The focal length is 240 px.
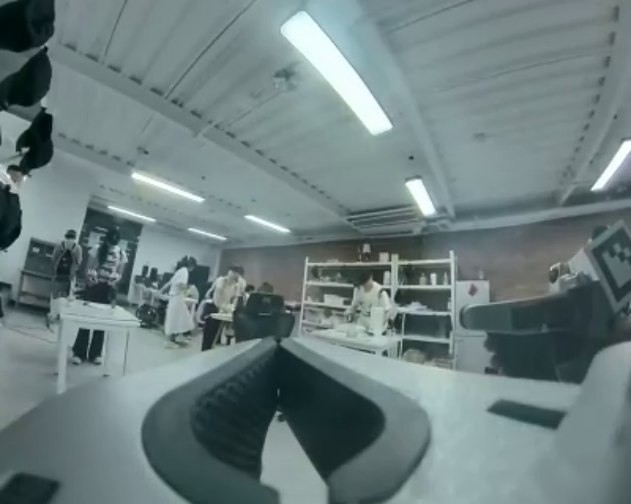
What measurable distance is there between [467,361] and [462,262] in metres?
1.649

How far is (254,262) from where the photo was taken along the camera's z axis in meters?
5.712

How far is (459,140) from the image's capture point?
233.1 centimetres

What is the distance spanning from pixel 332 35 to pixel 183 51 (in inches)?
46.52

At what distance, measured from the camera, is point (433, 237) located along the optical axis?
175.24 inches

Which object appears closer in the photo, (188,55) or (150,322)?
(188,55)

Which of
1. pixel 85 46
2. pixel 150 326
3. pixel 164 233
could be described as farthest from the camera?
pixel 164 233

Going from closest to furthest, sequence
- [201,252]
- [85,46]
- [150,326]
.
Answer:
[85,46], [150,326], [201,252]

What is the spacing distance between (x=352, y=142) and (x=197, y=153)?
2069 millimetres

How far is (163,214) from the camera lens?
4370 millimetres

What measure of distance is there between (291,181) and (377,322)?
2206 mm

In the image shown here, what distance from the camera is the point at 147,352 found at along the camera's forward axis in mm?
2754

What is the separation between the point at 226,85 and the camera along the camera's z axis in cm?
173.3

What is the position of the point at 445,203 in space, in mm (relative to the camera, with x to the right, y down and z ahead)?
(2072, -713, 3589)

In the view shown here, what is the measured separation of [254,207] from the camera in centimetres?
482.1

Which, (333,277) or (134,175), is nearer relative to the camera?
(134,175)

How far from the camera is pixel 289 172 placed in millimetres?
3323

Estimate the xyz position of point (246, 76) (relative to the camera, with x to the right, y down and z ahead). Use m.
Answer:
(-0.541, -1.504, 1.647)

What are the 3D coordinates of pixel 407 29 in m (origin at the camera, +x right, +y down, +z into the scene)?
(0.698, -1.464, 1.191)

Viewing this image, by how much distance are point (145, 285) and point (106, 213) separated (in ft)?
5.826

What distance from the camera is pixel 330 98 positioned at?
1.914m

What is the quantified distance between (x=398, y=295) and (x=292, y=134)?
3270 millimetres
